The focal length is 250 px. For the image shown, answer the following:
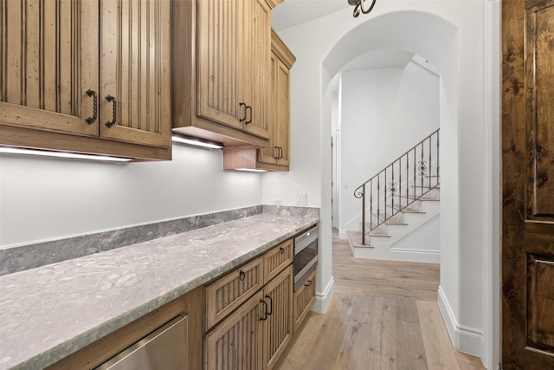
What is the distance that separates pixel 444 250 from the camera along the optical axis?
2529 millimetres

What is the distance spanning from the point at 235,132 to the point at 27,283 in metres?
1.15

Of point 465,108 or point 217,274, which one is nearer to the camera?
point 217,274

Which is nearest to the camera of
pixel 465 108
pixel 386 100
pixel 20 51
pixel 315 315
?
pixel 20 51

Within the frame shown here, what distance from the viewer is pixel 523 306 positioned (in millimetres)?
1568

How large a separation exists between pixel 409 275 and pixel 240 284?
10.6ft

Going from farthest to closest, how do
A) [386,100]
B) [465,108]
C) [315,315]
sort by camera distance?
1. [386,100]
2. [315,315]
3. [465,108]

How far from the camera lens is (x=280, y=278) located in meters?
1.69

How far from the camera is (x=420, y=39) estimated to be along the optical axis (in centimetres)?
255

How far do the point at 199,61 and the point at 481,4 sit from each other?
88.6 inches

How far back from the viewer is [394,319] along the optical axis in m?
2.41

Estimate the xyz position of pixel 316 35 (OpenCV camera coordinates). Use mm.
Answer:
(405, -1533, 2570)

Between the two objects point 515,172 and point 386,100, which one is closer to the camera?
point 515,172

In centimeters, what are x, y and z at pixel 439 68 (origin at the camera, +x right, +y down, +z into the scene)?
(174, -125, 268)

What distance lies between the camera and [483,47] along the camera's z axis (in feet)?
6.28

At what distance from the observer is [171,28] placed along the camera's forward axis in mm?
1246

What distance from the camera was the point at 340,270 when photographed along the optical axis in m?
3.73

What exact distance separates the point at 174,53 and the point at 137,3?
0.77ft

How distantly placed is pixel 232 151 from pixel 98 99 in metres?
1.20

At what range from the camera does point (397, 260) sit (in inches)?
168

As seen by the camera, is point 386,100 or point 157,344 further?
point 386,100

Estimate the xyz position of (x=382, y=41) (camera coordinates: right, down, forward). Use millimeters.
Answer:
(1120, -1531, 2660)

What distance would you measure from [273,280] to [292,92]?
6.36ft
